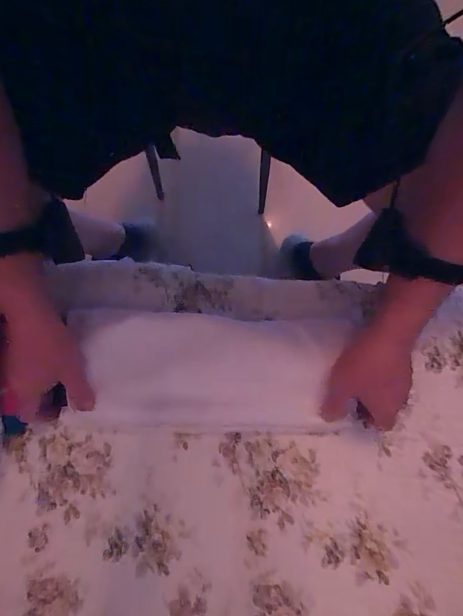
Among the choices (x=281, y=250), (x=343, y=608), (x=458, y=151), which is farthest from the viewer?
(x=281, y=250)

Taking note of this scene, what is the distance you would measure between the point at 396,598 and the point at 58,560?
43.6 centimetres

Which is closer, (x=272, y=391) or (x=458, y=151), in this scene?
(x=458, y=151)

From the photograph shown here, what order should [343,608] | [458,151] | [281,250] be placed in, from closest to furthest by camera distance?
[458,151], [343,608], [281,250]

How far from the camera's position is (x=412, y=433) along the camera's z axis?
1.610ft

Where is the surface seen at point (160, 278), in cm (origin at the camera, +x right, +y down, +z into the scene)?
(-10.8, -4.5, 53.9)

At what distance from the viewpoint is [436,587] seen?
45.5cm

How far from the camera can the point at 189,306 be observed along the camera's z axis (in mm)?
521

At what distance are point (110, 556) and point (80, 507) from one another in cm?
7.2

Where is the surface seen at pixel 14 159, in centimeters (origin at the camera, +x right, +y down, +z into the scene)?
(-23.8, -16.3, 39.1)

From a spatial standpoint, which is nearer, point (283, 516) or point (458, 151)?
point (458, 151)

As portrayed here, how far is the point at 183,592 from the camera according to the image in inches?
18.04

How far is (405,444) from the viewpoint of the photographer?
0.49 meters

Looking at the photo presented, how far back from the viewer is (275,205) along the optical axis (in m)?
0.88

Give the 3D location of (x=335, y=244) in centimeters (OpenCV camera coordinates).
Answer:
(20.6, -12.6, 70.5)

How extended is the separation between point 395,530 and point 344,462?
4.05 inches

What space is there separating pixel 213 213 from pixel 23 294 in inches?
22.28

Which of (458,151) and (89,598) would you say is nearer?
(458,151)

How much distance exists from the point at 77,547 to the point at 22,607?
95 millimetres

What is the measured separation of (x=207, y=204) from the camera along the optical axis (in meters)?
0.89

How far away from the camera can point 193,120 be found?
50.4cm

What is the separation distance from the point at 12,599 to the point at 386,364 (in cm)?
55.3

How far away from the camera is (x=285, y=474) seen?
48.2 cm
